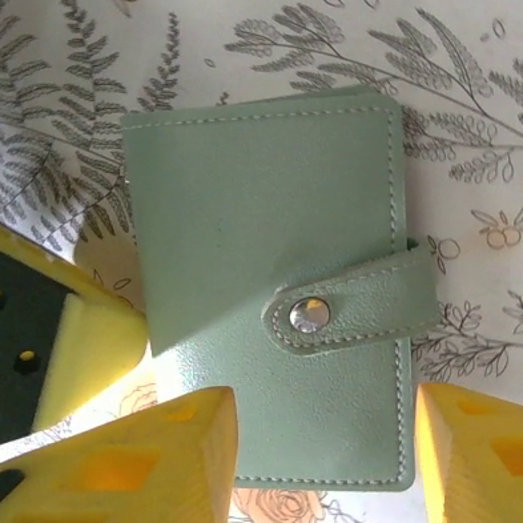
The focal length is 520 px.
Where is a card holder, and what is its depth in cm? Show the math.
Location: (288, 280)
Edge pixels: (266, 101), (313, 489)
Apparent size = √((313 − 266)² + (489 − 101)²) = 391 px
Real size ≈ 10.7 cm
Depth = focal length × real size ÷ apparent size = 520 × 10.7 ÷ 391 = 14.2 cm
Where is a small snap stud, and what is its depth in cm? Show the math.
Location: (309, 313)
Edge pixels: (291, 320), (329, 310)
Apparent size = √((329 − 291)² + (320 − 310)²) = 39 px
Real size ≈ 1.0 cm
Depth = focal length × real size ÷ apparent size = 520 × 1.0 ÷ 39 = 13.3 cm
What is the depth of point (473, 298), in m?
0.144
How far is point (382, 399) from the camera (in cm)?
13.7
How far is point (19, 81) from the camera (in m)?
0.166
